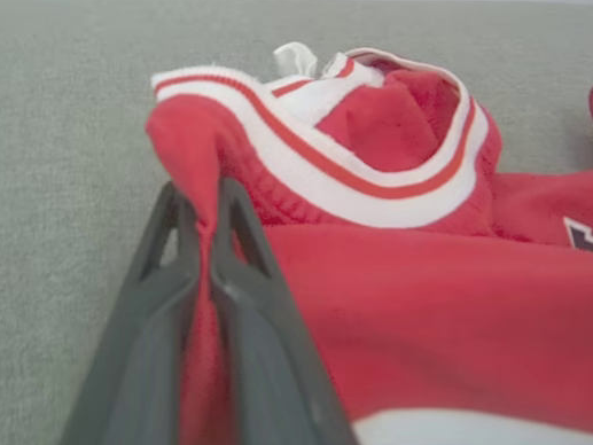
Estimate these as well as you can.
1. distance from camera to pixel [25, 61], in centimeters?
25.2 cm or so.
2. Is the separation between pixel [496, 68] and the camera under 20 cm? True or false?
false
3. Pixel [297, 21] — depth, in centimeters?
Maybe 34.7 cm.
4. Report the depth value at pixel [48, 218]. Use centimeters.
Estimated at 18.9 cm.
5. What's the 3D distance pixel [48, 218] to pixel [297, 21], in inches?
Roughly 8.7 in.
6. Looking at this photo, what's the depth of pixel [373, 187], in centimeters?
Approximately 16.0 cm.
